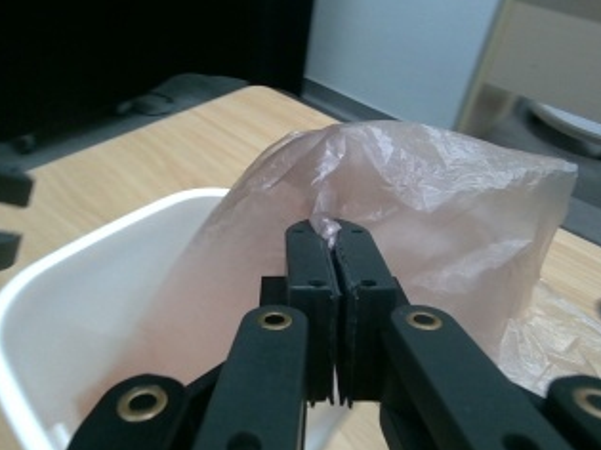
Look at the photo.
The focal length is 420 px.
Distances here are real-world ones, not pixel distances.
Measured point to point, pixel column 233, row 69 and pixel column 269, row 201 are 1.68 m apart.
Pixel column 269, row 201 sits 0.15 m from the camera.
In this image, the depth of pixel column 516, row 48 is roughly 1.32 m.
